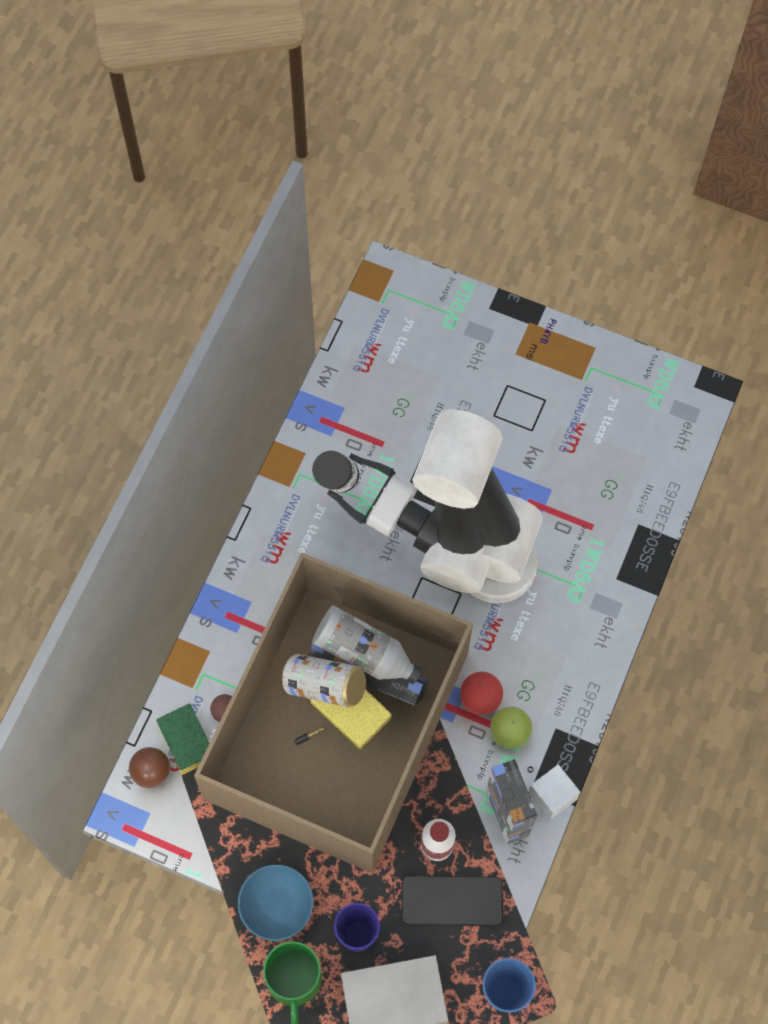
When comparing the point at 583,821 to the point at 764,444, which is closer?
the point at 583,821

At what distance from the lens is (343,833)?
2958 millimetres

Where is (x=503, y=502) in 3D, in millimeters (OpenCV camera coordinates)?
(187, -15, 2865)

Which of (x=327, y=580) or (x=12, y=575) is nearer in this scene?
(x=327, y=580)

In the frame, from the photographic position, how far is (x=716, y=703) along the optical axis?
3.787 metres

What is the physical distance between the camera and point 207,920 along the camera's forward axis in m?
3.621

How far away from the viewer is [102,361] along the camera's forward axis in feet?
13.325

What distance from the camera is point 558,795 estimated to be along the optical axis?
292.8 cm

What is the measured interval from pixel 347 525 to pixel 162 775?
53.9 cm

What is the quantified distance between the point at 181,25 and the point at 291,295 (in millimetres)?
718

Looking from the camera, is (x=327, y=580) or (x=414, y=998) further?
(x=327, y=580)

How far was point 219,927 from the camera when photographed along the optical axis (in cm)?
361.6

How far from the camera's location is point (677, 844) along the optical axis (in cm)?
368.1

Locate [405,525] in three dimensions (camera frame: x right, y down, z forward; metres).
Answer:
(0.035, 0.022, 2.973)

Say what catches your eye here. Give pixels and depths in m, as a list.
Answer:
- cup (357, 926): 2.904 m
- bowl (275, 902): 2.917 m

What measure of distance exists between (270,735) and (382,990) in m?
0.456

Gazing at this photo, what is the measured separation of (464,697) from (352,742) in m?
0.205

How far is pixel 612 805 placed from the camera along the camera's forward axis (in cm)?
370.9
